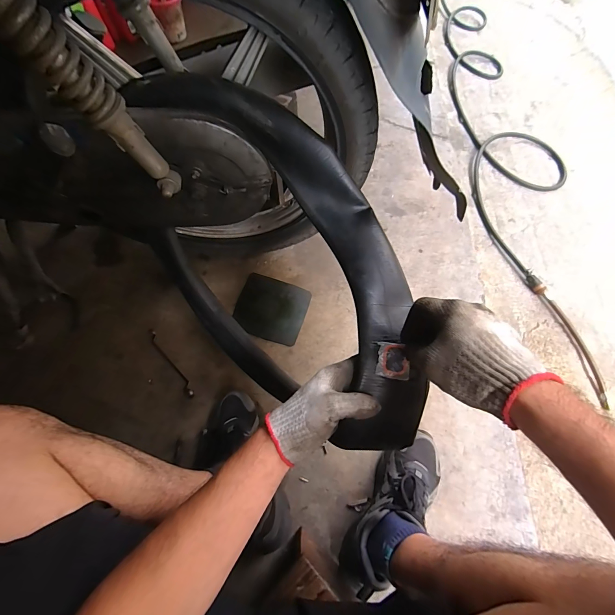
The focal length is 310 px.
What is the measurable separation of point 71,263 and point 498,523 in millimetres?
1113

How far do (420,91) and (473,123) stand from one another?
34.82 inches

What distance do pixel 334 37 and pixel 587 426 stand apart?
0.437 metres

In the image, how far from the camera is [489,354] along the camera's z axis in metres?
0.239

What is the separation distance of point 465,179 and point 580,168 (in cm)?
46.5

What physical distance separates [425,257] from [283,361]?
0.466m

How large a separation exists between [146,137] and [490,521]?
0.869 meters

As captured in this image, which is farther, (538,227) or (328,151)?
(538,227)

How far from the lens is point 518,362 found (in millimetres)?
231

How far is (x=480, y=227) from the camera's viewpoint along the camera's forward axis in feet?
2.930

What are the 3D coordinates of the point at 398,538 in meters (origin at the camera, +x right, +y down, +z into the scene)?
(0.134, 0.341, 0.455)

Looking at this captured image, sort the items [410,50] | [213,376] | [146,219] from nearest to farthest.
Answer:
[410,50], [146,219], [213,376]

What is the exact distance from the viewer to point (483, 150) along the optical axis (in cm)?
100.0

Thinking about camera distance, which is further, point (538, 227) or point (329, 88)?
point (538, 227)

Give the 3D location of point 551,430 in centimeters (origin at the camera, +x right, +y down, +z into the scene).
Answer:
(16.1, 8.1, 20.3)

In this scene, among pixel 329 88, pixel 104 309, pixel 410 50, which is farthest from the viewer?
pixel 104 309

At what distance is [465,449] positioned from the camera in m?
0.641

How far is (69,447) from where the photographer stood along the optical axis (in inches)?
12.85

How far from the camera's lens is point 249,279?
0.783 metres

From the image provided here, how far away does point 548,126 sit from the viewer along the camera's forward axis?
1129 mm

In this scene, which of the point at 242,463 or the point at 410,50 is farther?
the point at 410,50

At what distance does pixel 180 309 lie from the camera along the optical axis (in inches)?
28.90

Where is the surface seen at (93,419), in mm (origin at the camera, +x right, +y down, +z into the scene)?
(-457, 240, 658)
